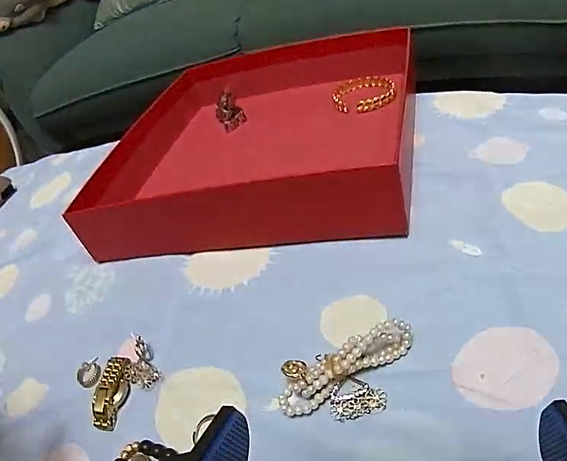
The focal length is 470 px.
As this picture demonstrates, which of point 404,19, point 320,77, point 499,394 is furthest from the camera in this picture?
point 404,19

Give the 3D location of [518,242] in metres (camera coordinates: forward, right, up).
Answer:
(0.229, 0.127, -0.005)

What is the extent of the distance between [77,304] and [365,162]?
232 millimetres

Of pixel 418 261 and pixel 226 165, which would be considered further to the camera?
pixel 226 165

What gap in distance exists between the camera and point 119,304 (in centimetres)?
29.8

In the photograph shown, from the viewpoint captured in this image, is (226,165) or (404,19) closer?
(226,165)

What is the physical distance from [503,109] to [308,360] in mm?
250

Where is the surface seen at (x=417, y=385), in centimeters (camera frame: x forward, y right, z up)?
(18.9, 5.7, -6.8)

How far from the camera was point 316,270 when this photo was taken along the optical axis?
261 millimetres

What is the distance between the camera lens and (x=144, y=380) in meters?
0.24

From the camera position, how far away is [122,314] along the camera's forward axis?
28.9 cm

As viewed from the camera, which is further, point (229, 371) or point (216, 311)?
point (216, 311)

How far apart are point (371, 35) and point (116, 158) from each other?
0.821 ft

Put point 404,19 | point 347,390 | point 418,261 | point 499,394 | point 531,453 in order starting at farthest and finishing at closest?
point 404,19
point 418,261
point 347,390
point 499,394
point 531,453

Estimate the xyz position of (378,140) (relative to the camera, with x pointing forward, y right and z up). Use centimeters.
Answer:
(34.2, 7.0, 6.9)

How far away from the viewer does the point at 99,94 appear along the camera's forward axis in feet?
3.53

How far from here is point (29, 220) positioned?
17.94 inches

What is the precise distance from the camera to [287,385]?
21.0 centimetres

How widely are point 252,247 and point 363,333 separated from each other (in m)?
0.10

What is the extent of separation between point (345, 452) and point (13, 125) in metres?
1.44

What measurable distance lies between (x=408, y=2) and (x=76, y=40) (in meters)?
1.06

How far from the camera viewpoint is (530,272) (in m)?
0.21

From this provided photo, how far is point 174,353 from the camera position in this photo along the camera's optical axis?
250 millimetres
